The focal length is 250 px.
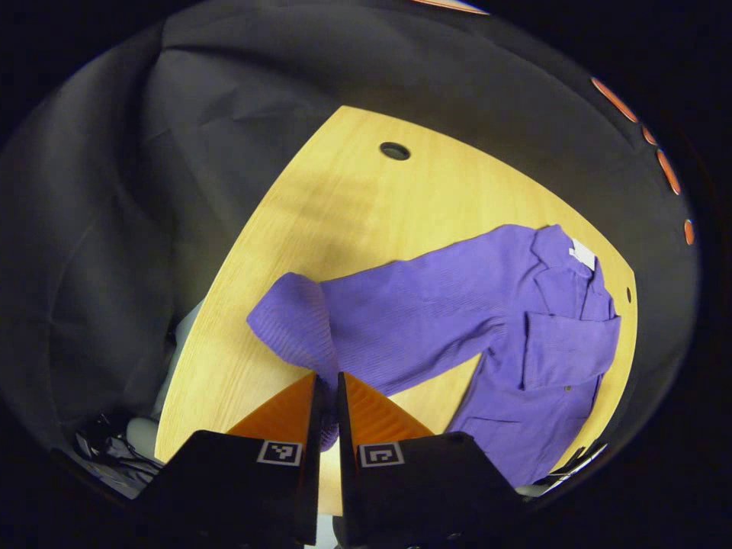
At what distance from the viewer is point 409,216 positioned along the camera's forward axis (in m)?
0.30

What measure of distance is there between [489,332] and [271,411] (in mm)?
233

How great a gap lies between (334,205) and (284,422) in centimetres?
27.0

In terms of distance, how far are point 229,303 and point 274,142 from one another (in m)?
0.56

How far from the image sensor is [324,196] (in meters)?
0.29

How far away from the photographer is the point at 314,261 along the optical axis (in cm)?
25.6

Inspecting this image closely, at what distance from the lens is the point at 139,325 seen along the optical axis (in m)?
0.47

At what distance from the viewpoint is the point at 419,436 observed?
75 millimetres

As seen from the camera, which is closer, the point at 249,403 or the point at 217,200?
the point at 249,403

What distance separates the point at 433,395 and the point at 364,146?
1.349 feet

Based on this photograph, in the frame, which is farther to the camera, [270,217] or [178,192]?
[178,192]

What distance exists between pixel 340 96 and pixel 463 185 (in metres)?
0.37

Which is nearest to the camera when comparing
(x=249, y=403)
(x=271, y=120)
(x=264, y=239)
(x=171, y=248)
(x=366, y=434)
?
(x=366, y=434)

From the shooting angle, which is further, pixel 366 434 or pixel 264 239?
pixel 264 239

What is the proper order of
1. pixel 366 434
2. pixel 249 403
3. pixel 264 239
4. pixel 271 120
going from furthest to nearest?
pixel 271 120
pixel 264 239
pixel 249 403
pixel 366 434

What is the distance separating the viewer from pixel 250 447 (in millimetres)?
54

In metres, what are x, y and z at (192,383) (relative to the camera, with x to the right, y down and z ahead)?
(-0.171, 0.128, 0.177)

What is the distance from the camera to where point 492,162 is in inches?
16.20

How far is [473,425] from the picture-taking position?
0.654 ft

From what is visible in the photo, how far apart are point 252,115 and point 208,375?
2.160ft

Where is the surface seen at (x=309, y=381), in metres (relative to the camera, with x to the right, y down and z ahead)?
(-0.031, 0.070, 0.125)

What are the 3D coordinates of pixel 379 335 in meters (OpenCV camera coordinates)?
(0.014, 0.067, 0.232)

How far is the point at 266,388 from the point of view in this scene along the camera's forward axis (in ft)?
0.64
